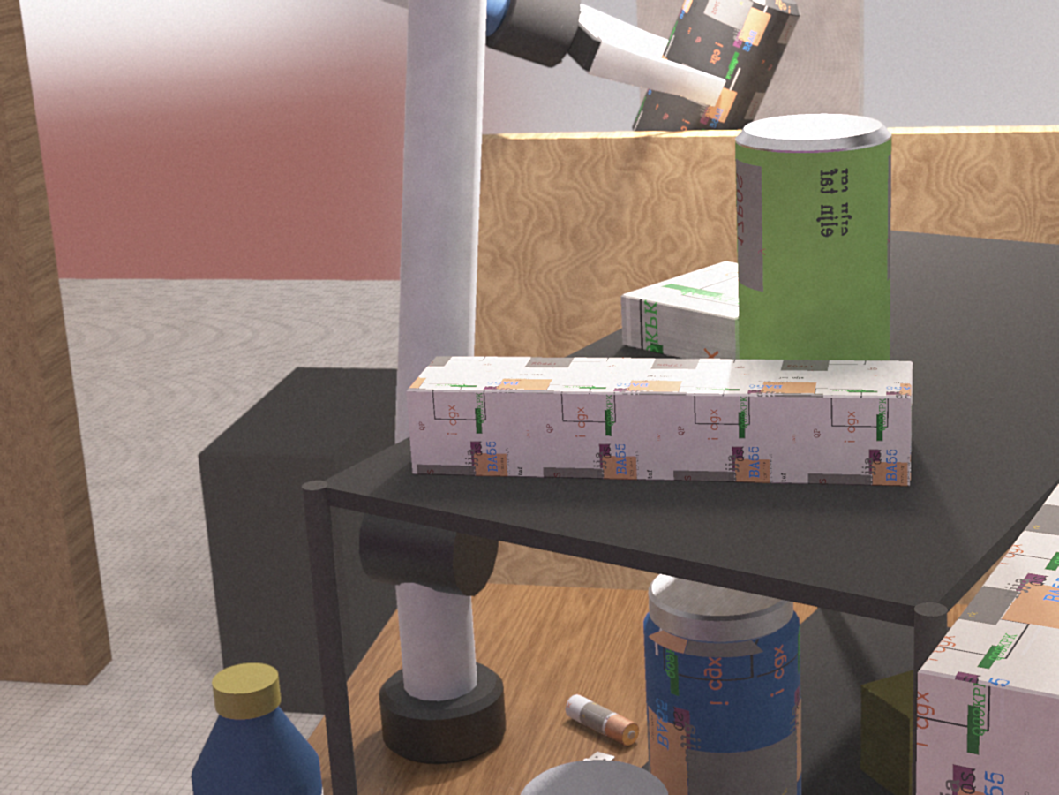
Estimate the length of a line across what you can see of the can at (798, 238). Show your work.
Physical span ≈ 6.4 cm
Edge pixels: (737, 238), (890, 238)
Span in pixels = 890 - 737 = 153 px
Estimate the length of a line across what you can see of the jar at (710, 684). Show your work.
Physical span ≈ 7.8 cm
Edge pixels: (645, 684), (799, 684)
Span in pixels = 799 - 645 = 154 px
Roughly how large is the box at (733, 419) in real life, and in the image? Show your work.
Physical span ≈ 20.0 cm
Edge pixels: (408, 411), (911, 424)
Span in pixels = √((911 - 408)² + (424 - 411)²) = 503 px
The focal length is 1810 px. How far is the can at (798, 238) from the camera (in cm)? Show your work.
Depth = focal length × physical span / span in pixels = 1810 × 6.4 / 153 = 75.7 cm
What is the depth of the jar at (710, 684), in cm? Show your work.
Depth = focal length × physical span / span in pixels = 1810 × 7.8 / 154 = 91.7 cm
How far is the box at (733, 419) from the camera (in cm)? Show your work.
Depth = focal length × physical span / span in pixels = 1810 × 20.0 / 503 = 72.0 cm
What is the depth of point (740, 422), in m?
0.708
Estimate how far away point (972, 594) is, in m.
1.360
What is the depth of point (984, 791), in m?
0.502
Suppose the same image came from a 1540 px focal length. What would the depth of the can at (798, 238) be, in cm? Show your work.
Depth = focal length × physical span / span in pixels = 1540 × 6.4 / 153 = 64.4 cm
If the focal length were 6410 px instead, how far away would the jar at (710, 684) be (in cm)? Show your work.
Depth = focal length × physical span / span in pixels = 6410 × 7.8 / 154 = 324.7 cm
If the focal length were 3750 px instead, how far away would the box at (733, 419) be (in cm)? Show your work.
Depth = focal length × physical span / span in pixels = 3750 × 20.0 / 503 = 149.1 cm
